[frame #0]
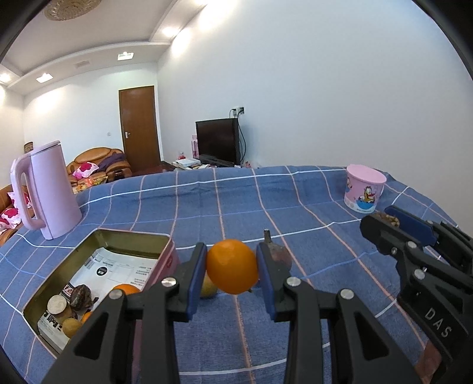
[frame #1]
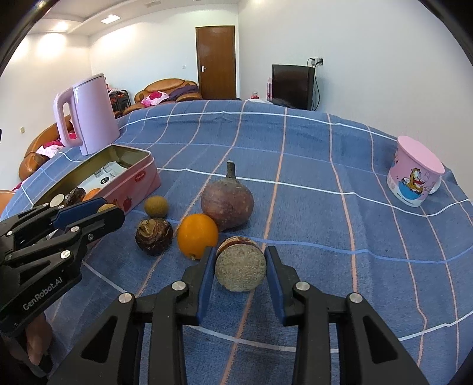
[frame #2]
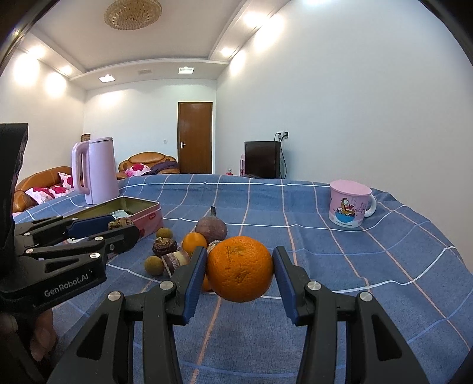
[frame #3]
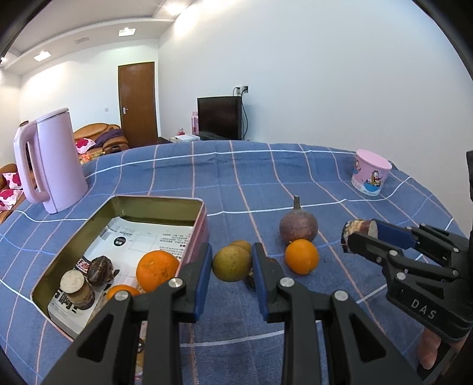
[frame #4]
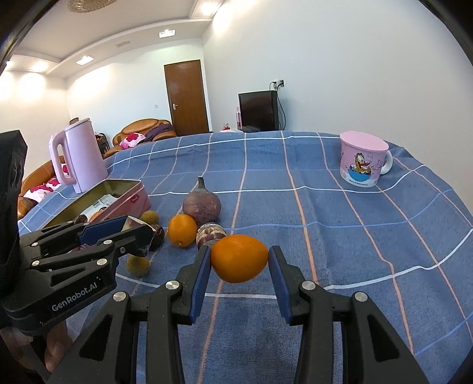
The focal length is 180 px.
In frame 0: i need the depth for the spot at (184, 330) Roughly 0.140 m
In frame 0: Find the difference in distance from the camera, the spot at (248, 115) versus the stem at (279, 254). Roughly 1.349 m
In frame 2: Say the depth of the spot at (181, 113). Roughly 3.915 m
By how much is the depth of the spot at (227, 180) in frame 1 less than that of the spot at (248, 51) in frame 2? 1.979 m
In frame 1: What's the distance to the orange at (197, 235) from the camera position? Roughly 0.139 m
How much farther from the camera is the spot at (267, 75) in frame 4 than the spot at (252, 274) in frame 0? 1.429 m
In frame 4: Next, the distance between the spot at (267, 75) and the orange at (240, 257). Roughly 1.998 m
